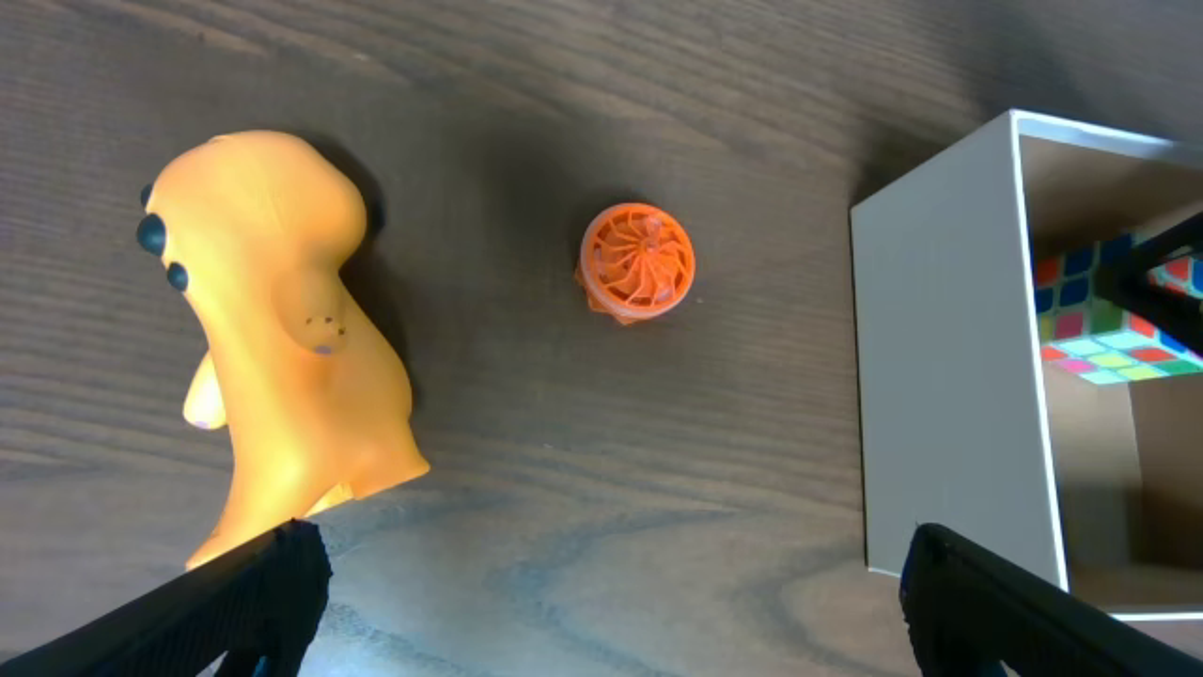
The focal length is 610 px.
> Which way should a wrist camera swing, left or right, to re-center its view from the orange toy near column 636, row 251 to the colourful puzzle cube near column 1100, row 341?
right
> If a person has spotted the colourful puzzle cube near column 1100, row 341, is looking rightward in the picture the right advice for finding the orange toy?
no
